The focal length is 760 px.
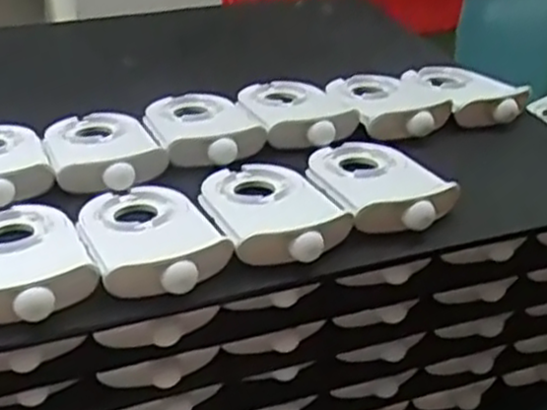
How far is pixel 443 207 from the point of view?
377mm

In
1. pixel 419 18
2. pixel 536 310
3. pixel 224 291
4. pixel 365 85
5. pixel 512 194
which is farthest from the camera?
pixel 419 18

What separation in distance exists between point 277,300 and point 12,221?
5.21 inches

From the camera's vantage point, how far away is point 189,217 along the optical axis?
1.193ft

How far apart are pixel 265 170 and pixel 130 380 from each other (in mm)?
133

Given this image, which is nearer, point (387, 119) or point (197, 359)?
point (197, 359)

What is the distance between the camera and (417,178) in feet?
1.293

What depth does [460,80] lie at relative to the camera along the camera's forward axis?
1.689 ft

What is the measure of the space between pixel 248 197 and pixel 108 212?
0.227 ft

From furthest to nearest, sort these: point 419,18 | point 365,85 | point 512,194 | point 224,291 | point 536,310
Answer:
point 419,18 > point 365,85 > point 536,310 > point 512,194 > point 224,291

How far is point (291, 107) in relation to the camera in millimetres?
467

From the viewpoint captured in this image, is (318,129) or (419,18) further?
(419,18)

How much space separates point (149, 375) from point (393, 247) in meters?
0.132

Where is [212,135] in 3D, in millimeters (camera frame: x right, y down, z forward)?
(-33, -38, 411)

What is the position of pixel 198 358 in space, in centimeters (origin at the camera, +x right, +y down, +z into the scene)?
(-3.6, 7.3, 35.8)

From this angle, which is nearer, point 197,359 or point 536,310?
point 197,359

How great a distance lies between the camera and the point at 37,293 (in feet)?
0.992

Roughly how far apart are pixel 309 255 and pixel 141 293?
3.02 inches

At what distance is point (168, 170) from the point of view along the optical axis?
16.26 inches

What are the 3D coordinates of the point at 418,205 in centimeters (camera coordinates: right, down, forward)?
(6.9, 0.0, 36.3)

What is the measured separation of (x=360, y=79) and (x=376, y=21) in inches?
6.25

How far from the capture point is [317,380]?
410 millimetres

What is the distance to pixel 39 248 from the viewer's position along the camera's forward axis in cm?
33.8
